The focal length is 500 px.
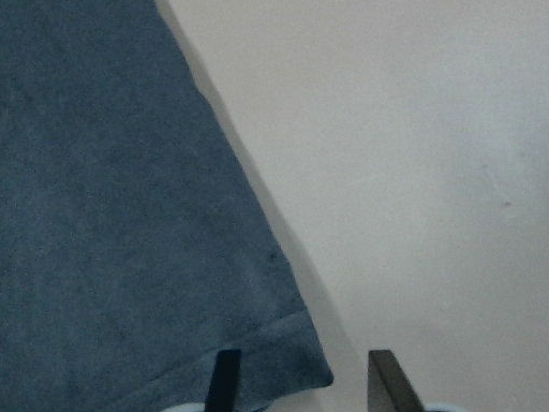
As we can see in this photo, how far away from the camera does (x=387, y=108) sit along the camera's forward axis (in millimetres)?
199

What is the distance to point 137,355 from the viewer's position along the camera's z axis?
0.613ft

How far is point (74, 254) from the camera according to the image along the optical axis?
19.5 centimetres

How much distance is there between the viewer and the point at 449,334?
0.613 feet

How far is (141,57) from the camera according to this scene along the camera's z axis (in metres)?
0.210

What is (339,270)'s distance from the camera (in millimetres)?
193

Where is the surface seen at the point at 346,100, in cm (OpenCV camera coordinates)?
(2.9, -4.3, 20.1)

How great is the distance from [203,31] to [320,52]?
50 mm

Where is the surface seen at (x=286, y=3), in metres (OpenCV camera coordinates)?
(0.005, -0.085, 0.206)

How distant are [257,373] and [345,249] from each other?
0.057 meters

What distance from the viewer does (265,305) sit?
0.188m

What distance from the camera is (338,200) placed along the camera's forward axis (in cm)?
19.7

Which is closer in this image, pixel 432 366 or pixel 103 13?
pixel 432 366

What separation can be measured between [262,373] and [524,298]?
102 millimetres

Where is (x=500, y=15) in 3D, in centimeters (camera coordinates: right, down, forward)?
(9.2, -7.8, 20.1)

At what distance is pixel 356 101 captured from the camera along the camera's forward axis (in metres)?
0.201

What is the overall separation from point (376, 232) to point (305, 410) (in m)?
0.073

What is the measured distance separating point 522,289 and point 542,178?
0.142 ft

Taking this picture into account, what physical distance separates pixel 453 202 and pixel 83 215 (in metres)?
0.146
